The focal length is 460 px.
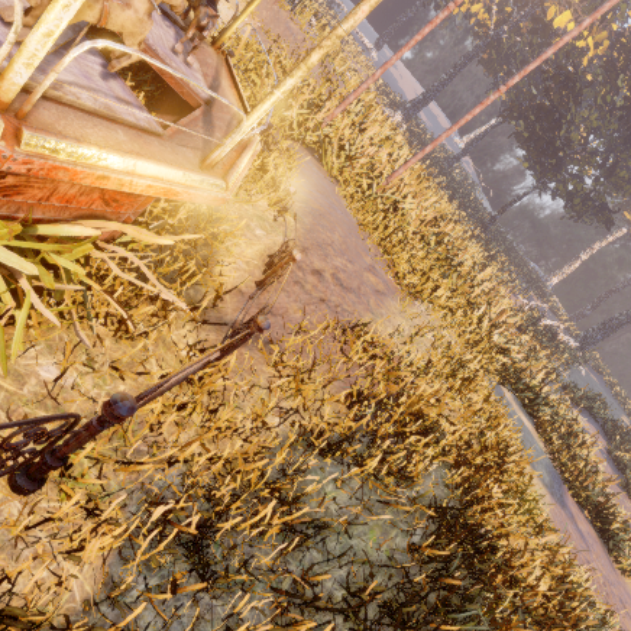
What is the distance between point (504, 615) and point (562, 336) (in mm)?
33018

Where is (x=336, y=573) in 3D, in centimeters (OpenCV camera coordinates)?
(21, 244, 419)

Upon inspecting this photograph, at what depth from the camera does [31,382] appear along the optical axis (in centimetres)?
386

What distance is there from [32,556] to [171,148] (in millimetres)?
3262

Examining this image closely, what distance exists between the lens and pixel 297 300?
6.92 m

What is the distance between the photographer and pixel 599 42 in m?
42.7

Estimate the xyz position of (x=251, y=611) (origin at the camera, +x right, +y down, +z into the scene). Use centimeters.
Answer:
(-51, 239, 360)

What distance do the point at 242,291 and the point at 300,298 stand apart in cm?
99

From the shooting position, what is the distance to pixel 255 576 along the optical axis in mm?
3735

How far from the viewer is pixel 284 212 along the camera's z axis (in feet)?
24.1

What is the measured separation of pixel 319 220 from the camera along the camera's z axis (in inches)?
343

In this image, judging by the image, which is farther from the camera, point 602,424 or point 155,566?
point 602,424

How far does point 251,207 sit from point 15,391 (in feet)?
15.1

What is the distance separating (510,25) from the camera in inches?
1856

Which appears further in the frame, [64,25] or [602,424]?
[602,424]

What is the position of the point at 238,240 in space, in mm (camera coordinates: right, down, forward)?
(-1066, -1028, 6732)

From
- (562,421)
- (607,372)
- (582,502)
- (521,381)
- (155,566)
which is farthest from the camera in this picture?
(607,372)

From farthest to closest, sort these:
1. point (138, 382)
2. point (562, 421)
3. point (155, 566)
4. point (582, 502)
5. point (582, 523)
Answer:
point (562, 421), point (582, 502), point (582, 523), point (138, 382), point (155, 566)

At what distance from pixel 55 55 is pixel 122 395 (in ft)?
8.87

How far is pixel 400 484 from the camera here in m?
5.38

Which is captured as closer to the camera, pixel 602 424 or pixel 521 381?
pixel 521 381

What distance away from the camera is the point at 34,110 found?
297 centimetres

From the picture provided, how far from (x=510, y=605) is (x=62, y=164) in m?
5.91
